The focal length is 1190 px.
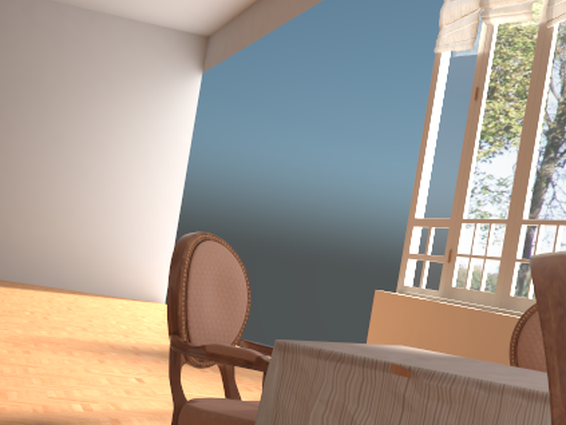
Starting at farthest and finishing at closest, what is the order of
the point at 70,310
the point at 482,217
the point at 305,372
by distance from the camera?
the point at 70,310 → the point at 482,217 → the point at 305,372

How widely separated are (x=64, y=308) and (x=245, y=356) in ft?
34.2

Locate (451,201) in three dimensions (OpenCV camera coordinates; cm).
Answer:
(104, -7, 730)

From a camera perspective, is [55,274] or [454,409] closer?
[454,409]

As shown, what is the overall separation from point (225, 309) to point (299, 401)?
29.1 inches

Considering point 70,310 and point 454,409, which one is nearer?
point 454,409

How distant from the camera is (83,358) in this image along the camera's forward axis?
8399 mm

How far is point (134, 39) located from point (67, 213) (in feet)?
8.82

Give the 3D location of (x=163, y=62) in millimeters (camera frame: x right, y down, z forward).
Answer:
(-1700, -2176, 17897)

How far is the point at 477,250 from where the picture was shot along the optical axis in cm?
678

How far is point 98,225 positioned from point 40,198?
0.87m

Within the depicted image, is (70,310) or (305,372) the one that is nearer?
(305,372)

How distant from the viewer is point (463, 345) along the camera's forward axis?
6.32m

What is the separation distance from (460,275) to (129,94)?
11503 mm

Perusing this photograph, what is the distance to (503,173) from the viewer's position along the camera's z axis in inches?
260

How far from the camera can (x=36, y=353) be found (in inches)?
327

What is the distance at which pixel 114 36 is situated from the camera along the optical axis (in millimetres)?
17730

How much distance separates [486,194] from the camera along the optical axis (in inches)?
267

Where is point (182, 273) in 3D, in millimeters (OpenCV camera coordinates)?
(-289, 180, 3529)

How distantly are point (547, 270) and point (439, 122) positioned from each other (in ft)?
22.3

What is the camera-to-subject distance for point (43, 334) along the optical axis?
32.1ft

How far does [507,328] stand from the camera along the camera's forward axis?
5.83 metres

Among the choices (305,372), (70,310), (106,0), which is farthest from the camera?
(106,0)
